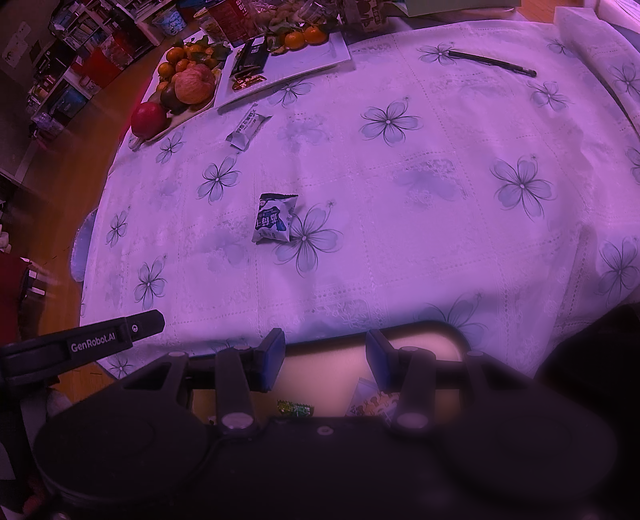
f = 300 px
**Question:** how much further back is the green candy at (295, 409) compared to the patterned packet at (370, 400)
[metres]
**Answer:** 0.036 m

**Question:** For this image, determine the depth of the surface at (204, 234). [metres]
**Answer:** 0.380 m

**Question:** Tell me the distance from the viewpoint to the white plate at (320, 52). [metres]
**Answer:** 0.439 m

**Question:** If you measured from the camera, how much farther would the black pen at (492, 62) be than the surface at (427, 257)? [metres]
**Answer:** 0.046 m

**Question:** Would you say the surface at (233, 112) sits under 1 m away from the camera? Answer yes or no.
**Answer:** yes

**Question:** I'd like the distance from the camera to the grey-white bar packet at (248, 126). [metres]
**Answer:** 0.400 m

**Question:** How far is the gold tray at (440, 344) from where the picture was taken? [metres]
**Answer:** 0.247 m

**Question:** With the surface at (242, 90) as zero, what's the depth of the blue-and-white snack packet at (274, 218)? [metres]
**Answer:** -0.132 m

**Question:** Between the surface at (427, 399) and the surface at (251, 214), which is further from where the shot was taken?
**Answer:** the surface at (251, 214)

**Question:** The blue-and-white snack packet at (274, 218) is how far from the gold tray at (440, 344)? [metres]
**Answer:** 0.212 m

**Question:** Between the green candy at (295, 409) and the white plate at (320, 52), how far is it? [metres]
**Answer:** 0.547 m

